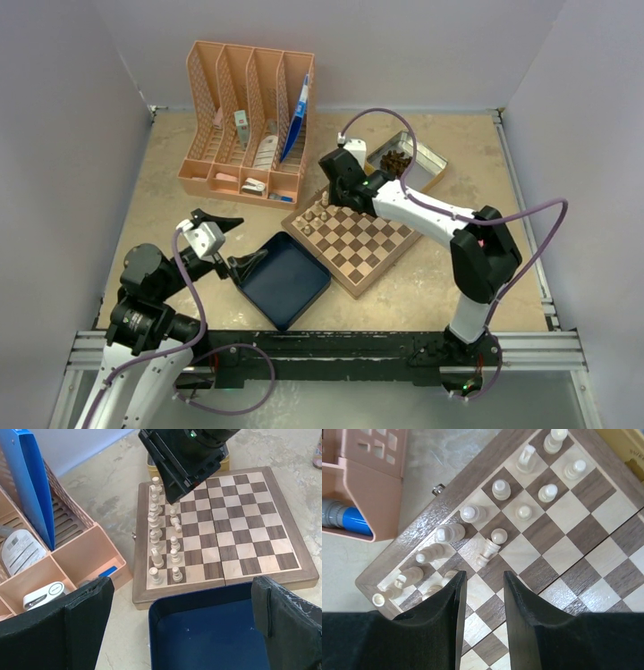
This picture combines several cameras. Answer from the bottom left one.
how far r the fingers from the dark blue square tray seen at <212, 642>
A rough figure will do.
27cm
